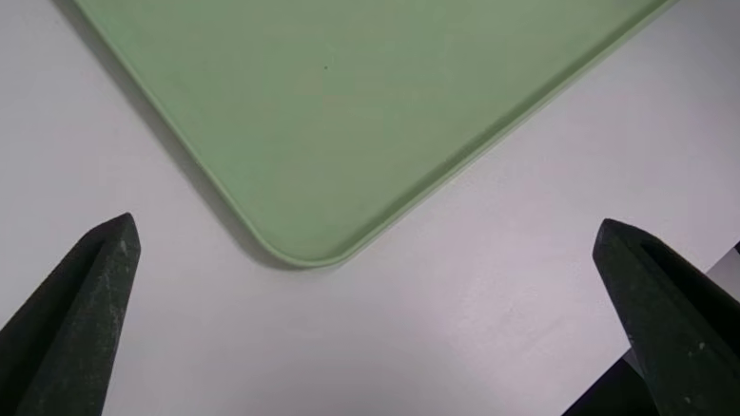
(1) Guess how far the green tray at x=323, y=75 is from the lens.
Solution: 333 millimetres
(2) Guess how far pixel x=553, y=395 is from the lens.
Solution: 335 millimetres
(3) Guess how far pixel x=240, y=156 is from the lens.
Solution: 311 millimetres
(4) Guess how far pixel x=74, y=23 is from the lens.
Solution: 303 millimetres
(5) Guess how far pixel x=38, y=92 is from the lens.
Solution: 291 millimetres
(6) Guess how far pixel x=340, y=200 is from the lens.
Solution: 321 millimetres
